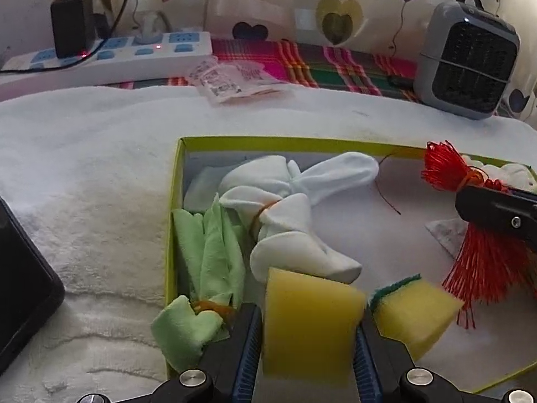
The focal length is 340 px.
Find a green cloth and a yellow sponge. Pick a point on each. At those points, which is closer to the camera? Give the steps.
Green cloth: pixel (209, 249), depth ≈ 13.3 cm
Yellow sponge: pixel (310, 319), depth ≈ 10.4 cm
Compare the depths: 10.4 < 13.3
Answer: yellow sponge
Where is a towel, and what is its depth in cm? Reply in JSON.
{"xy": [80, 161], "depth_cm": 18.9}
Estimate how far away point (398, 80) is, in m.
0.397
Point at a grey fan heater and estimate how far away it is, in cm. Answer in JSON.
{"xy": [470, 49], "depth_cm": 30.5}
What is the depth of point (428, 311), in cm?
12.3
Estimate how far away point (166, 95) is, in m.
0.260
